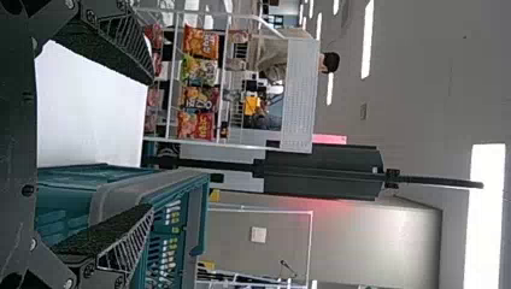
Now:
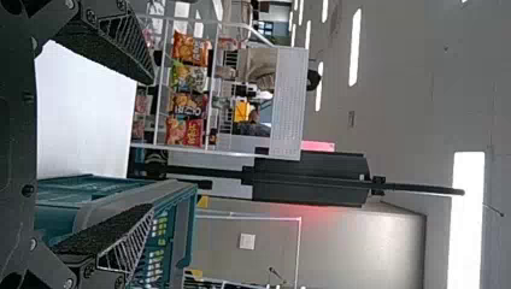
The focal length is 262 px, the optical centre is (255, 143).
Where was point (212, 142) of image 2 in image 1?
[223, 135]
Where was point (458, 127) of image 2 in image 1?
[477, 118]
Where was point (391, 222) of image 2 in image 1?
[405, 216]
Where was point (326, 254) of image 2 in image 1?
[338, 248]
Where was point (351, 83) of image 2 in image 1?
[363, 76]
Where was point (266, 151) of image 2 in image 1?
[277, 144]
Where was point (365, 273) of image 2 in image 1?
[378, 268]
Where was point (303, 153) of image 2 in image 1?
[314, 146]
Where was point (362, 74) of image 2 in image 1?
[374, 66]
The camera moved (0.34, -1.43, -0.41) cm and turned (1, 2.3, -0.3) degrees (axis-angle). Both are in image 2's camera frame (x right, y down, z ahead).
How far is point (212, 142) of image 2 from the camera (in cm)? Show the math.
In image 1: (223, 135)
Lens distortion: small
Without the rotation = (223, 135) rotated by (-1, -2.3, 0.3) degrees = (212, 139)
Parallax in y = 139 - 142 = -3 px, too small to triangulate
Estimated depth ~ 142.5 cm
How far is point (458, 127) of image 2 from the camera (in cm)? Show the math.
In image 1: (477, 118)
Lens distortion: small
Without the rotation = (477, 118) rotated by (-1, -2.3, 0.3) degrees = (459, 124)
Parallax in y = 124 - 127 = -3 px, too small to triangulate
Estimated depth ~ 205.8 cm
